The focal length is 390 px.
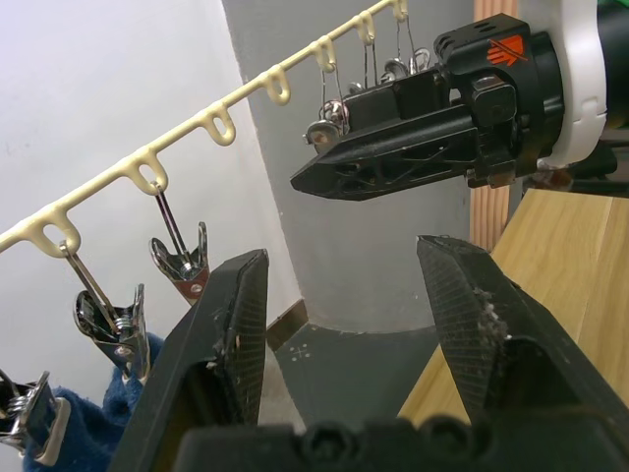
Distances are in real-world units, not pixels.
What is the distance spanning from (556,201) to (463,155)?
466 mm

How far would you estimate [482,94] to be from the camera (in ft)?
0.413

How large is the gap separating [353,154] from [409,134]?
0.068 feet

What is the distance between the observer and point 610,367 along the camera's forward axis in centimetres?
30.3

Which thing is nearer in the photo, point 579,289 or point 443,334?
point 443,334

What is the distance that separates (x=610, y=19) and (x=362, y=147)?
0.284 feet

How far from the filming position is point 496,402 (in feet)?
0.225

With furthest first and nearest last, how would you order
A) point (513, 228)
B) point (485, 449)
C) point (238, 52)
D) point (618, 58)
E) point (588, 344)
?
point (238, 52) > point (513, 228) > point (588, 344) > point (618, 58) > point (485, 449)

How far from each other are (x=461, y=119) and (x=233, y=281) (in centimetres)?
10.0

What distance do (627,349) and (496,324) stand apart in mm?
345

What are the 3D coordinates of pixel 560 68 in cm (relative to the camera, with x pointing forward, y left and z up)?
(12.6, -8.2, 5.5)

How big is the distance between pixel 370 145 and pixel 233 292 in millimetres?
83

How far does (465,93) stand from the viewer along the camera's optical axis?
13.5cm

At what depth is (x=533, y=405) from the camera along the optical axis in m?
0.066

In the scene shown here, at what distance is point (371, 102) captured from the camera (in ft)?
0.547

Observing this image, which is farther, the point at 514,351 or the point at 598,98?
the point at 598,98

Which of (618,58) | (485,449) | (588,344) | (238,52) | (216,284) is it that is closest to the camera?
(485,449)

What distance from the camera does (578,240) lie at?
43.3cm

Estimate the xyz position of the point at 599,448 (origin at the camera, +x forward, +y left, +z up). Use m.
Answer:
(0.052, -0.039, -0.029)

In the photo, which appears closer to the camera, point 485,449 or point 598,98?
point 485,449

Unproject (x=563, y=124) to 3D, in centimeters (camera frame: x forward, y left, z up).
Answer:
(13.4, -8.8, 3.9)

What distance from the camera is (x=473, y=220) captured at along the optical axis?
1.826 feet

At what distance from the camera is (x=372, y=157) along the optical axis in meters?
0.136
